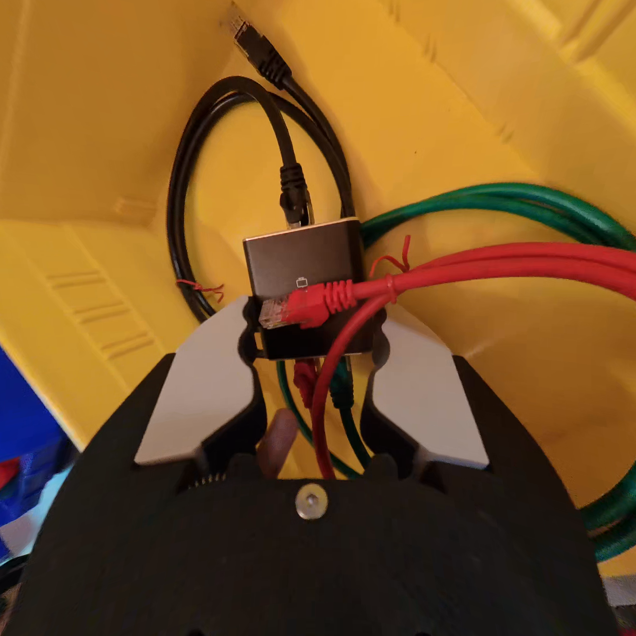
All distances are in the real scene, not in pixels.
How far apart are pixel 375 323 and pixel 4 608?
0.681 meters

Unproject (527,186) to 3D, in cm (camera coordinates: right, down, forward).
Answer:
(8.2, -5.2, 10.6)

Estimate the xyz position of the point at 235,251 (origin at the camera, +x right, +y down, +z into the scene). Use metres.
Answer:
(-0.054, -0.044, 0.178)

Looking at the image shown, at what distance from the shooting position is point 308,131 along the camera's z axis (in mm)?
135

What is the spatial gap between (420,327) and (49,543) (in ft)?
0.357

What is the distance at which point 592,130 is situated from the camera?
0.257 ft

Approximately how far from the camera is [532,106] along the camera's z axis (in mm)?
90

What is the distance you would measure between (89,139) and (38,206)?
0.049 m

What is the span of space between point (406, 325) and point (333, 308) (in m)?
0.029

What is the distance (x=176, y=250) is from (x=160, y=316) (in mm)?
47

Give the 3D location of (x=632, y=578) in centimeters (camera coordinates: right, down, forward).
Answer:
(16.3, 13.5, 14.2)

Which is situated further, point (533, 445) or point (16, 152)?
point (16, 152)

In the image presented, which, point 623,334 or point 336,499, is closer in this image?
point 336,499

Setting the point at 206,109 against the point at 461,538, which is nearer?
the point at 461,538

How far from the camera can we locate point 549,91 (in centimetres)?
8.1

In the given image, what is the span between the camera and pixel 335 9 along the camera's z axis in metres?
0.126

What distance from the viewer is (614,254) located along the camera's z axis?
7.2 cm

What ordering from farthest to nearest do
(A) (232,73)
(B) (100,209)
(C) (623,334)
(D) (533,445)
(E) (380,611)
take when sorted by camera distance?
(B) (100,209) → (A) (232,73) → (C) (623,334) → (D) (533,445) → (E) (380,611)

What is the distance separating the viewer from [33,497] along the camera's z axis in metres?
0.354

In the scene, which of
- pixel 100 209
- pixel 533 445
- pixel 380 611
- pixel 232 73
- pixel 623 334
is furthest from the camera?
pixel 100 209

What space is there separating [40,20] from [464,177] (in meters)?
0.178

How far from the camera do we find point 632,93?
0.063 metres

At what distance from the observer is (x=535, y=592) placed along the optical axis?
4.0 centimetres
